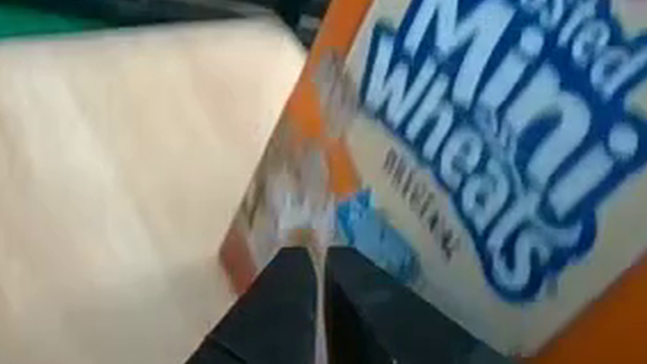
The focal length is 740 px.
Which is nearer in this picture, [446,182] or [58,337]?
[446,182]

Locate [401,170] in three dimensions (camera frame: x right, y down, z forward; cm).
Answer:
(1.1, -0.2, 11.3)

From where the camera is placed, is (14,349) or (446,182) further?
(14,349)

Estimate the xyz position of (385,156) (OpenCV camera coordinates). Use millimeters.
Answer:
(9, -4, 115)

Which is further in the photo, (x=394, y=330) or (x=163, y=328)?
(x=163, y=328)

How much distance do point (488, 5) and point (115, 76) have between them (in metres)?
0.120

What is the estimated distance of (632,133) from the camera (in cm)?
8.6

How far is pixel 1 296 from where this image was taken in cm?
13.6

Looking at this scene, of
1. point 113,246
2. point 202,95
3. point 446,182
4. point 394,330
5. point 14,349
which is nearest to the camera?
point 394,330

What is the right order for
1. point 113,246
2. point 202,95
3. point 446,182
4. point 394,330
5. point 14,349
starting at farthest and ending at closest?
point 202,95
point 113,246
point 14,349
point 446,182
point 394,330

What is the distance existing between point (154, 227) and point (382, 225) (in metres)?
0.067

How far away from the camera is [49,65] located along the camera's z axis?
0.600 ft

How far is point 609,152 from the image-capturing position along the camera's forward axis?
0.287ft

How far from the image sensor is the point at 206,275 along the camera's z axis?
161 mm

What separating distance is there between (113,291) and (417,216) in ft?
0.228

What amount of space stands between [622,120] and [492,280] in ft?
0.088

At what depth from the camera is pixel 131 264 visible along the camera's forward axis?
0.507ft

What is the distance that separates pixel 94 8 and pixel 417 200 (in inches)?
14.80

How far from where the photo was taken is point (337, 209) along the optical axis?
126 mm

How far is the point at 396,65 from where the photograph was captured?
111mm

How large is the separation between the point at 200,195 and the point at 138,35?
0.194 feet

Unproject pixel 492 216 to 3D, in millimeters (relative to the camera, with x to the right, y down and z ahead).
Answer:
(22, 4, 99)

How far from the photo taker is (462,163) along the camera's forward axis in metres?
0.103
